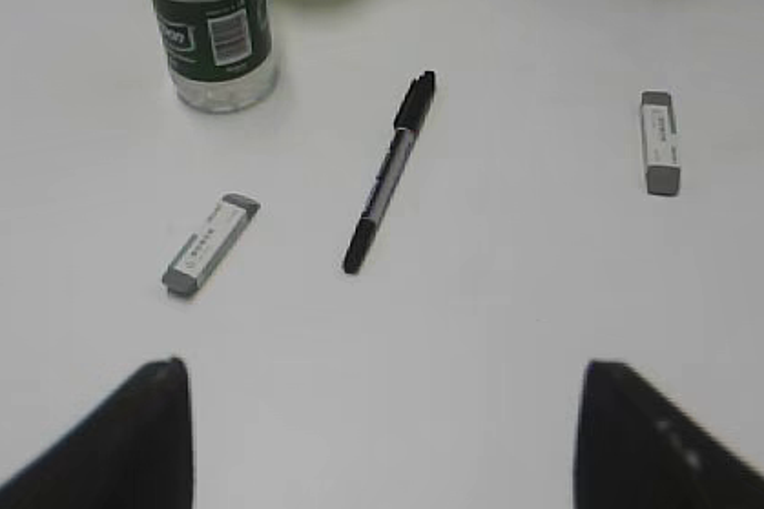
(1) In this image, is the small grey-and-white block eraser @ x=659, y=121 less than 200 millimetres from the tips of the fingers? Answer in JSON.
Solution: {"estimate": false}
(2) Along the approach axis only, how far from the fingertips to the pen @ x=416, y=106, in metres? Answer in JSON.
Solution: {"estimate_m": 0.365}
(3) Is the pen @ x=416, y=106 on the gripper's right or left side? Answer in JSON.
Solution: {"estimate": "right"}
